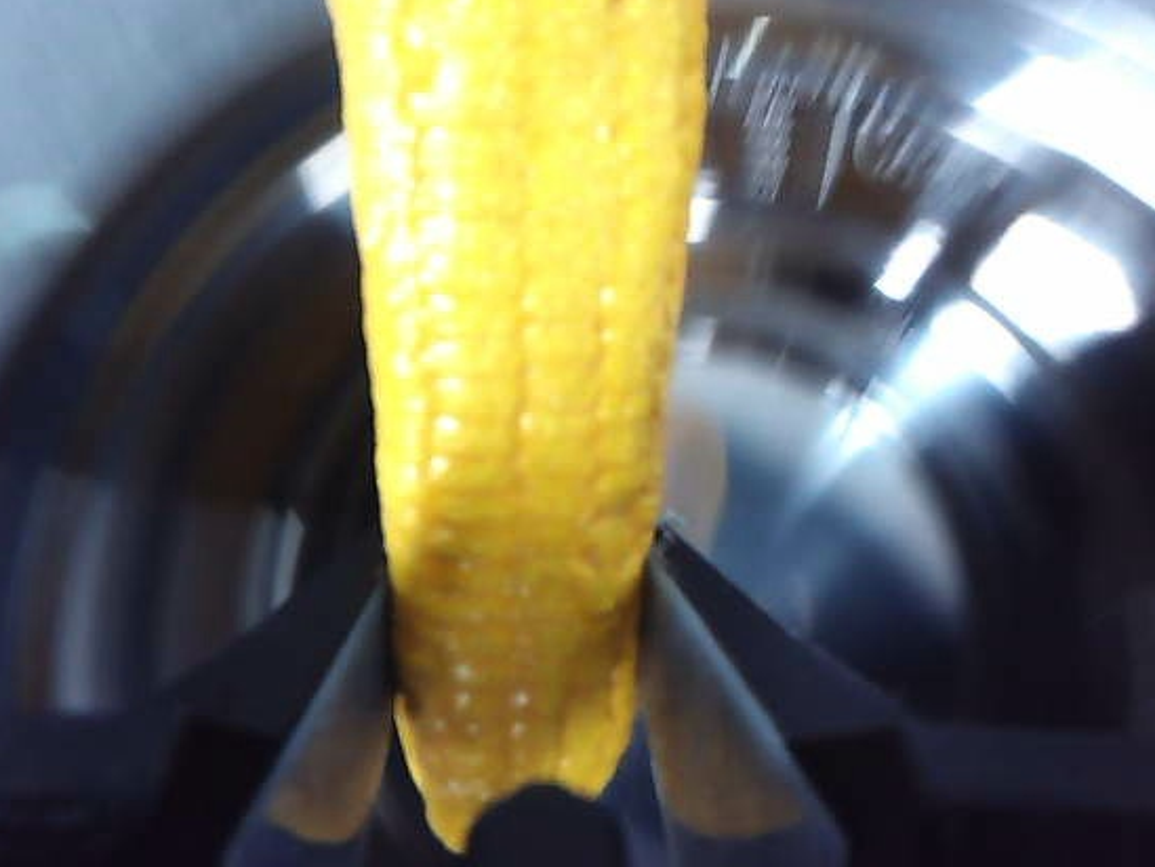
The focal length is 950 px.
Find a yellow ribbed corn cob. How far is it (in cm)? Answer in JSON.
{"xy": [516, 280], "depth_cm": 9.0}
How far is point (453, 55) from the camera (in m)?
0.085
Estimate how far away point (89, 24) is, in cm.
34.5
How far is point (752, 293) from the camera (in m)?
0.224
